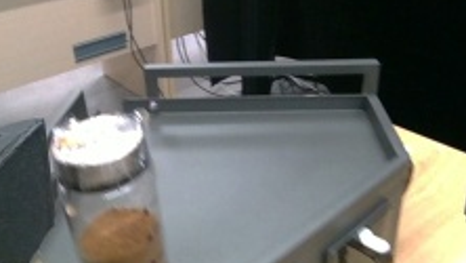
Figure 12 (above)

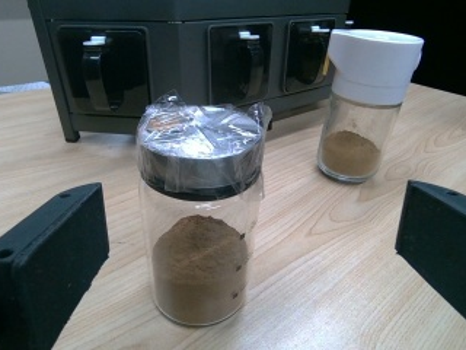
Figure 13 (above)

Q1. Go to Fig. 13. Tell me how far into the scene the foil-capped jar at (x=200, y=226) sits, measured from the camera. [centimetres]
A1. 15 cm

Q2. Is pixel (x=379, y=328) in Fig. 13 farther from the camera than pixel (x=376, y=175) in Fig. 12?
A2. no

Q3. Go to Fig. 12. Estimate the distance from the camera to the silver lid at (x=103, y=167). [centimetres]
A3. 25 cm

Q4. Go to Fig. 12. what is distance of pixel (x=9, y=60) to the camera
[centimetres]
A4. 153 cm

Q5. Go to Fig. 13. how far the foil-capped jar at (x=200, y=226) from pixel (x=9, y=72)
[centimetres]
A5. 165 cm

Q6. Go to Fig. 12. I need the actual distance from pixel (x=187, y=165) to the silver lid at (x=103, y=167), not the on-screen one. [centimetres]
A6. 18 cm

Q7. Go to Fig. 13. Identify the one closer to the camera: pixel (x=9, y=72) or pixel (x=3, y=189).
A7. pixel (x=3, y=189)

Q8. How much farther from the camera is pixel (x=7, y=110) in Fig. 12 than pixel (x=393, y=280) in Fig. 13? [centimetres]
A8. 192 cm

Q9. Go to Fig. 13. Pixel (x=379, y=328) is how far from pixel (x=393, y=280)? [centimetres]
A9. 4 cm

